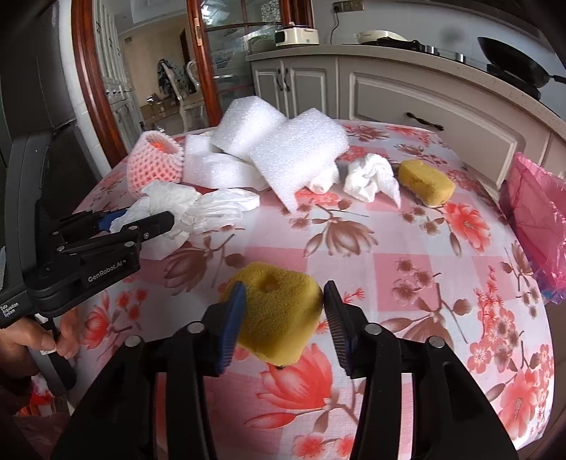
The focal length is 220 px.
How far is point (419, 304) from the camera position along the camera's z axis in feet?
0.463

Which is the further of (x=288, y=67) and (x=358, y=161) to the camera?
(x=288, y=67)

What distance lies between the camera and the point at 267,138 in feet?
0.629

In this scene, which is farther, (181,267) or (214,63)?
(214,63)

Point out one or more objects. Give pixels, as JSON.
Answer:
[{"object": "pink trash bag", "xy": [534, 226]}]

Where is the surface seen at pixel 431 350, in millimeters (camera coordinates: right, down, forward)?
(54, 43, 58)

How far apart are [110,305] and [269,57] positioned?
121.8 centimetres

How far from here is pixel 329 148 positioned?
0.577ft

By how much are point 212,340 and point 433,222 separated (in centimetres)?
23.2

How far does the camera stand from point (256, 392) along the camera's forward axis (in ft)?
0.373

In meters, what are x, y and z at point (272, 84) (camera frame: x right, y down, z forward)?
(-0.067, -0.831, 1.014)

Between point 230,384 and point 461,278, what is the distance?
0.686 ft

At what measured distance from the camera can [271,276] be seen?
122mm

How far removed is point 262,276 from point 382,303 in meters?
0.095

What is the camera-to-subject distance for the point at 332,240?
0.641 ft

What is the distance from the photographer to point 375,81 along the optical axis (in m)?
0.536

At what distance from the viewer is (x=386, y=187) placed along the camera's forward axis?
0.213 m

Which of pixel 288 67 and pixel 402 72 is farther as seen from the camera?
pixel 288 67
